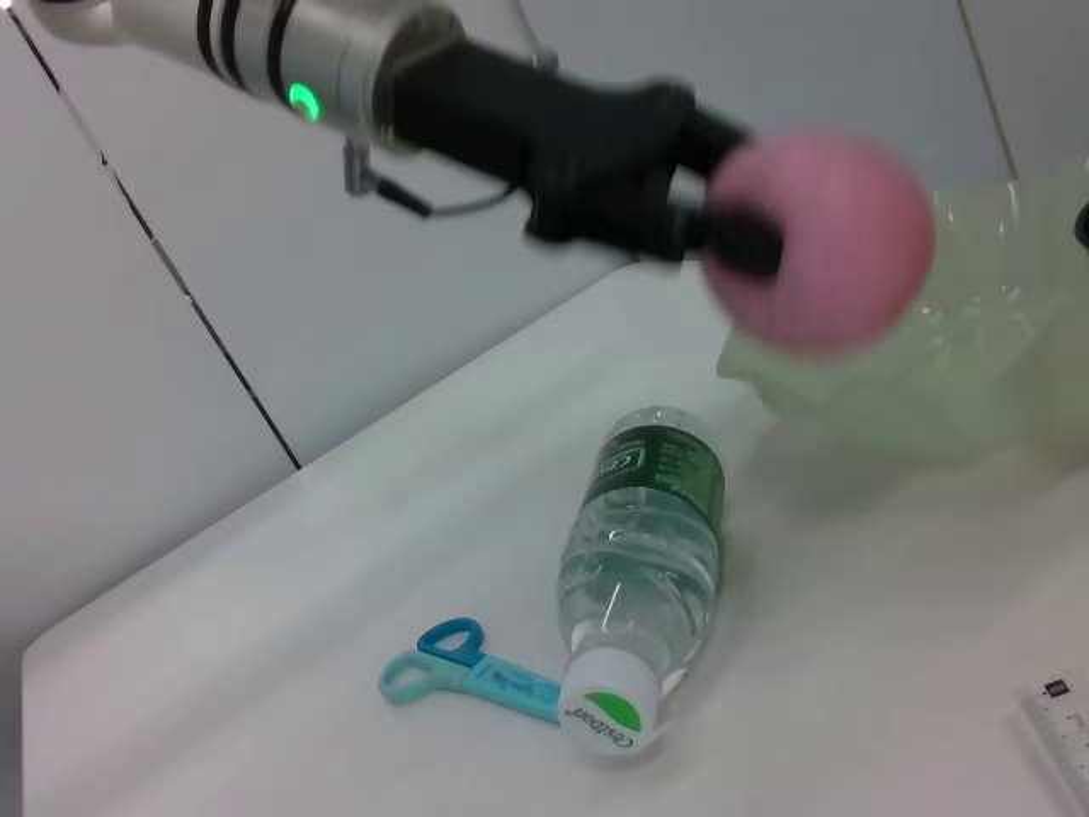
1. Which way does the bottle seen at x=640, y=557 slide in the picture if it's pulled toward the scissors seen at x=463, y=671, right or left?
Left
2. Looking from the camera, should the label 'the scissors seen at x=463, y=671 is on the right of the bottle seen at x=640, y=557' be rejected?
Yes
